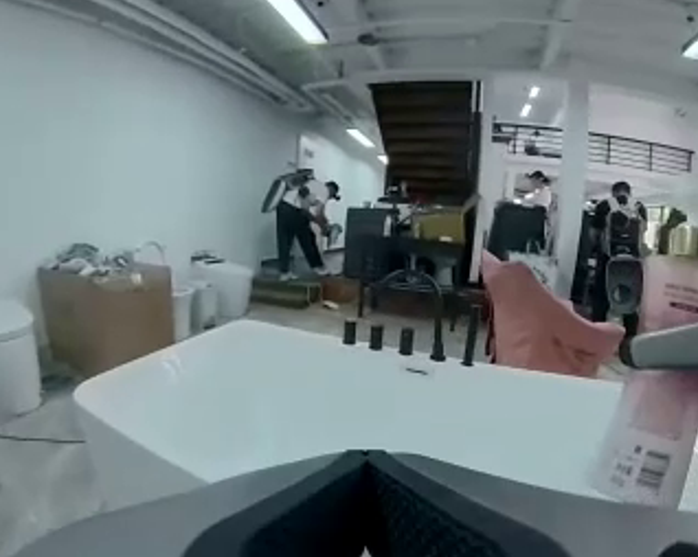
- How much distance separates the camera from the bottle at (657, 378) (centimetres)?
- 18.0 centimetres
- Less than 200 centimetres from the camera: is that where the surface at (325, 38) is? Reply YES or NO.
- NO
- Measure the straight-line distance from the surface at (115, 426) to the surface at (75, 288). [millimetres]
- 1628 millimetres
